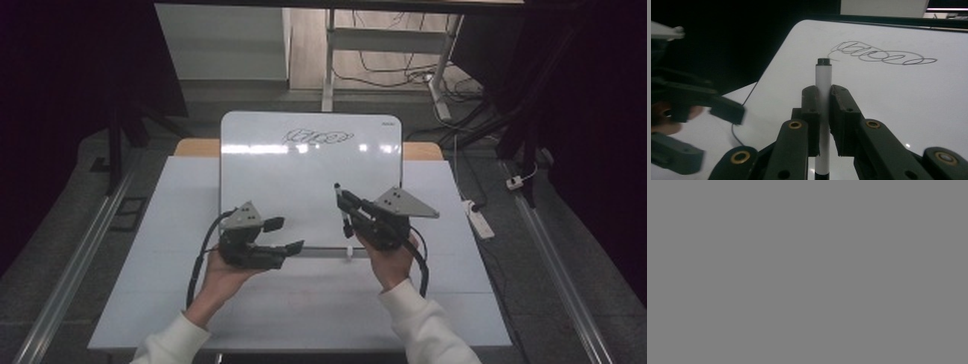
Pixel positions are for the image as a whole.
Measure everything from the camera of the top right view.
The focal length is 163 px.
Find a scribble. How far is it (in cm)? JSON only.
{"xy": [883, 56], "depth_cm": 24.2}
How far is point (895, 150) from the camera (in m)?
0.06
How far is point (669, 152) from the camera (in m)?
0.13
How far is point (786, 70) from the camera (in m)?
0.33
